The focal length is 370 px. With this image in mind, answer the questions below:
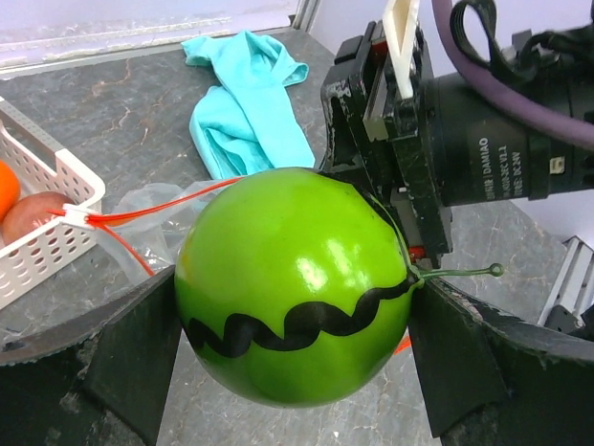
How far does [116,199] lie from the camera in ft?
1.39

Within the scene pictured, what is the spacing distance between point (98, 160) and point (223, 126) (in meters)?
0.16

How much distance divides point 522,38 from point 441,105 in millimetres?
37

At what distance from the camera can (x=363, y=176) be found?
16.6 cm

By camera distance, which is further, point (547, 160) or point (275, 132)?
point (275, 132)

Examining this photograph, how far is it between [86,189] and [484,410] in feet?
1.15

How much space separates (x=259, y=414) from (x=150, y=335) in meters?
0.27

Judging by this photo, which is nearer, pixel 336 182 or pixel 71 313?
pixel 336 182

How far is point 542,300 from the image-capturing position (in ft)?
1.84

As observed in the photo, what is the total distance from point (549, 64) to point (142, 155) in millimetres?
447

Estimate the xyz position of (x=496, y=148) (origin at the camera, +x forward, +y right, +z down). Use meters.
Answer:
(0.136, 0.074, -0.027)

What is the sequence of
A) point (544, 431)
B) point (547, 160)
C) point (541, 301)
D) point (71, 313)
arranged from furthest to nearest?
point (541, 301) > point (71, 313) > point (547, 160) > point (544, 431)

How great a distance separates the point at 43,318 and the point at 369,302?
0.34 metres

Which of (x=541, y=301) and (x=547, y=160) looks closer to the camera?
(x=547, y=160)

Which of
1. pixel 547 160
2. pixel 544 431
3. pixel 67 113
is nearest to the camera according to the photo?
pixel 544 431

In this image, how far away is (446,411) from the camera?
104mm

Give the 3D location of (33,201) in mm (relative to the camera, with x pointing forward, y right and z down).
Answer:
(327, -232, -19)

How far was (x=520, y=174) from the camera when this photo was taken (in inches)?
5.46

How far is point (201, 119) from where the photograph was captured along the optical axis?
0.49m

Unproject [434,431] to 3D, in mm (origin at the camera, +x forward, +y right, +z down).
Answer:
(113, 42, 64)

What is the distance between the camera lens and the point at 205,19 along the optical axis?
0.69 metres

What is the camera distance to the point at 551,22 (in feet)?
1.88

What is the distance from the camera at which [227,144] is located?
0.50 m
